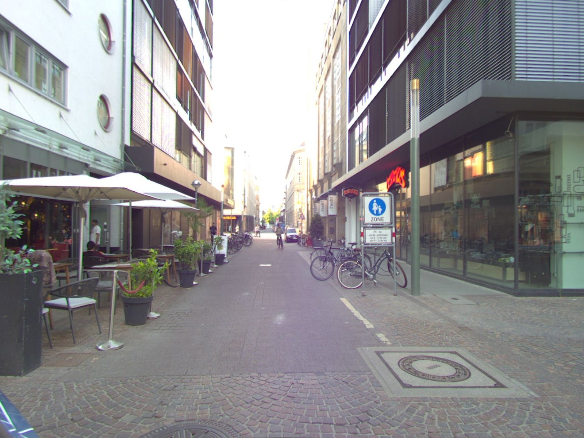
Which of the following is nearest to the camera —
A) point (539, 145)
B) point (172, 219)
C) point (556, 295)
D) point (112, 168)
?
point (556, 295)

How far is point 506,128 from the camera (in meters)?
9.23

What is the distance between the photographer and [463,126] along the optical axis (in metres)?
9.15

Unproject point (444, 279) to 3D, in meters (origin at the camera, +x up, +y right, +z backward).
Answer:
(-1.60, 4.16, -10.02)

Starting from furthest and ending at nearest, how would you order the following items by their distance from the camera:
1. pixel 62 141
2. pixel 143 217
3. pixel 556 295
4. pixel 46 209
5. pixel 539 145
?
pixel 143 217 > pixel 46 209 > pixel 62 141 > pixel 539 145 > pixel 556 295

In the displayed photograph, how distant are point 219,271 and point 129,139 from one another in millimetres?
6814

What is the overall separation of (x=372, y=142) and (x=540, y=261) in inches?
420

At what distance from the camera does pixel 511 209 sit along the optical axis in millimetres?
22976

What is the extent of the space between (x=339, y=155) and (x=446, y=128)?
64.7 ft

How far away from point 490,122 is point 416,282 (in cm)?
415

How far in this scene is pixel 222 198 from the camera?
87.6 ft

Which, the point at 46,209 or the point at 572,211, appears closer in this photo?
the point at 572,211

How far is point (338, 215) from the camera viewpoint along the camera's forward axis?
26605 millimetres

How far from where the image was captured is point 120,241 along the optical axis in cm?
1427

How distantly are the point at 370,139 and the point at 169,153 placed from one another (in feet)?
36.6

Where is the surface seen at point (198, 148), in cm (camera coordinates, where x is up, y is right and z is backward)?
(547, -747, -2870)

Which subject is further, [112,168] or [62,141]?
[112,168]

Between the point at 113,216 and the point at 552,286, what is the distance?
14318mm

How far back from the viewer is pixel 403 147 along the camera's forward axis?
11494 millimetres

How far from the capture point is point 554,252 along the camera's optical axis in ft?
27.5

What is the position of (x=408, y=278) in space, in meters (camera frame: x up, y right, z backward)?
(-1.61, 3.26, -10.26)

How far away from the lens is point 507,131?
30.8ft

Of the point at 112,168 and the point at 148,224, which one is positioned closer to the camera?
the point at 112,168
